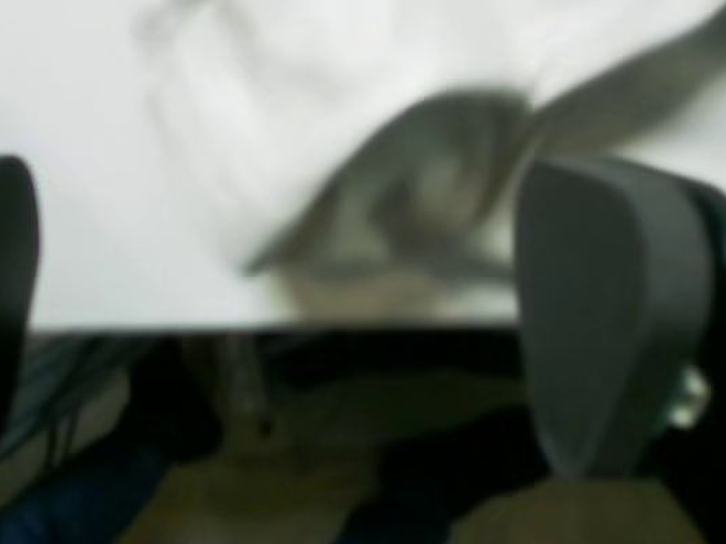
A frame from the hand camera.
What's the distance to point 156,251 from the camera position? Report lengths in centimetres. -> 20.1 cm
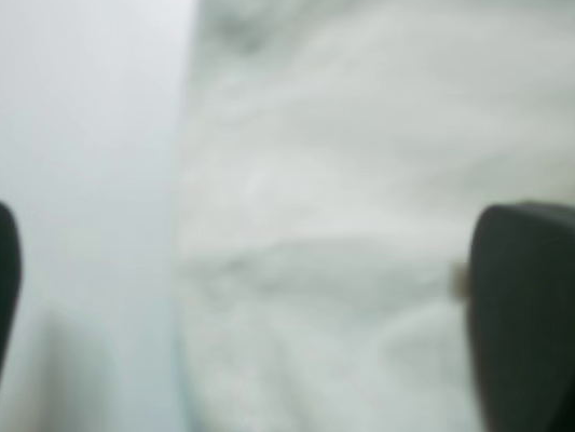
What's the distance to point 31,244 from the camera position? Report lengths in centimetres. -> 15.4 cm
